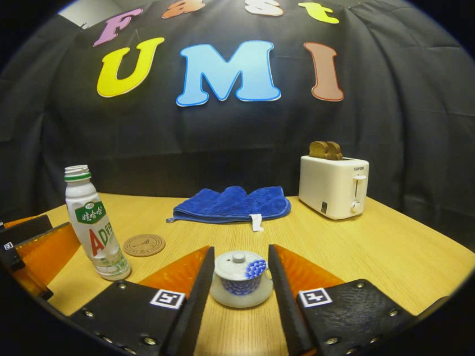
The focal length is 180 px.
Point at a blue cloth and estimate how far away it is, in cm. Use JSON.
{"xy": [214, 207], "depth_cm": 44.6}
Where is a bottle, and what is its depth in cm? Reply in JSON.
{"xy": [89, 220], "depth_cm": 15.4}
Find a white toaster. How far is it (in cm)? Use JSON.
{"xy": [333, 179], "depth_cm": 38.1}
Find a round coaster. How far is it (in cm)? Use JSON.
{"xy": [141, 245], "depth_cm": 29.1}
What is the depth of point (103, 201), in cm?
54.7
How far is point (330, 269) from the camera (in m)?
0.21
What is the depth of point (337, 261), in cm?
22.3
